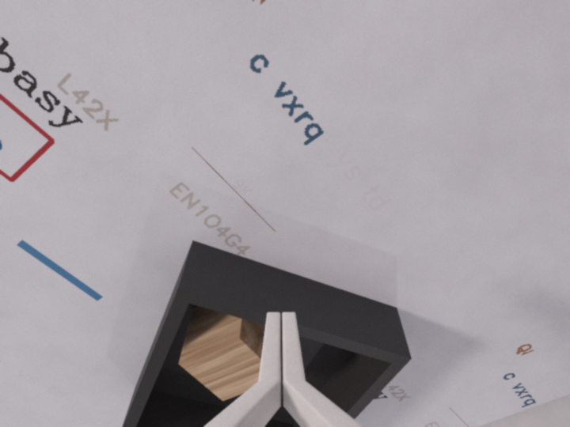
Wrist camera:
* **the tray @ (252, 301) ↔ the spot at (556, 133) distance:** 16.0 cm
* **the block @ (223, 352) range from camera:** 21.3 cm
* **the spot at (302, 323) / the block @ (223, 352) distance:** 4.2 cm
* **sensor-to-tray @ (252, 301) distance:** 20.8 cm
